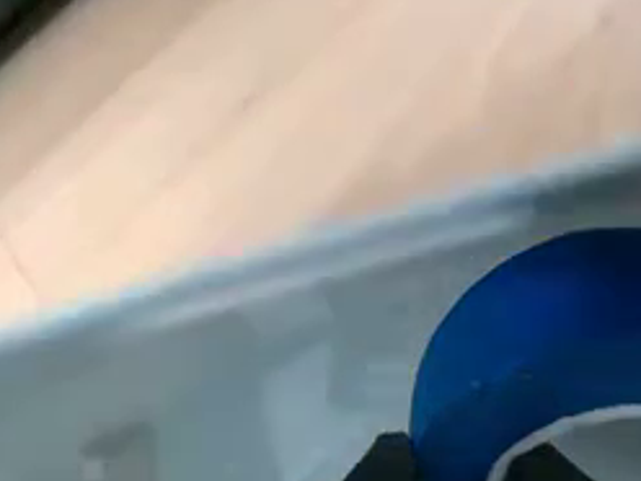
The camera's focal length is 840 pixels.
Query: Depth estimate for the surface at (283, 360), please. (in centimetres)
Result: 15.5 cm
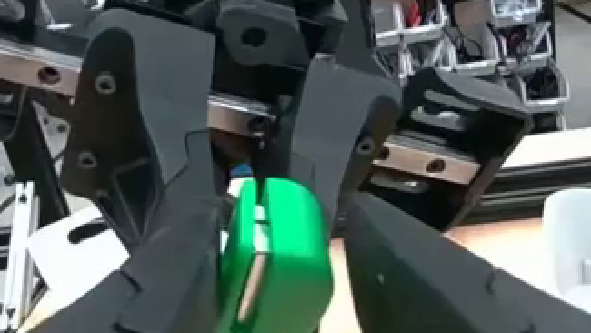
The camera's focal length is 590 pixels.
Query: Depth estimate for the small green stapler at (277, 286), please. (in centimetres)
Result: 10.4 cm
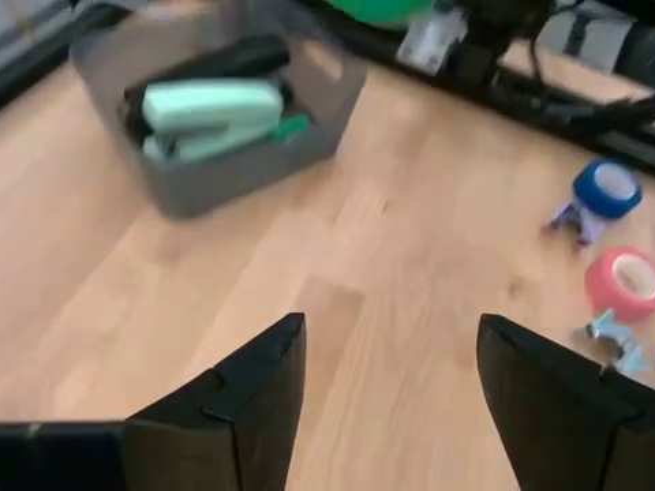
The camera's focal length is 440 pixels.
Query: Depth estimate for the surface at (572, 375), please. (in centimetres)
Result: 7.0 cm
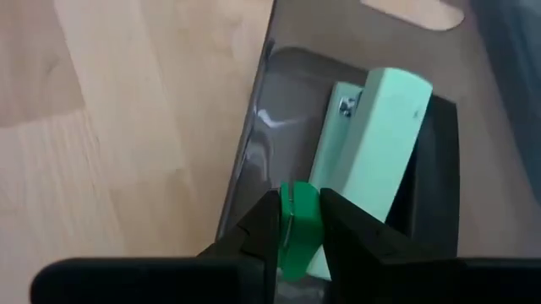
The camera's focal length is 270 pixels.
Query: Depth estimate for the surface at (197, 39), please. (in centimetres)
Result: 17.7 cm
